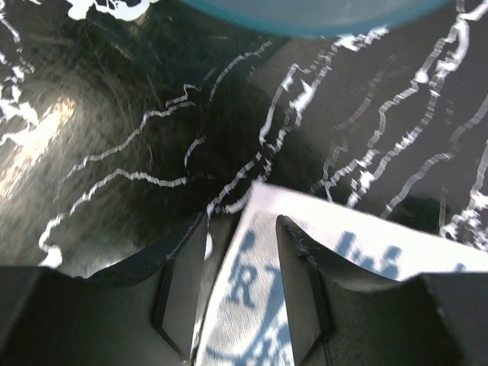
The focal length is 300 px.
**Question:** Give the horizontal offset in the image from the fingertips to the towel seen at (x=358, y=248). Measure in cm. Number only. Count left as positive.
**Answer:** -7.5

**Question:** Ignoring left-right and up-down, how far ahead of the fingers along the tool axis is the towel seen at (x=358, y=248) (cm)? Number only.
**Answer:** 1.2

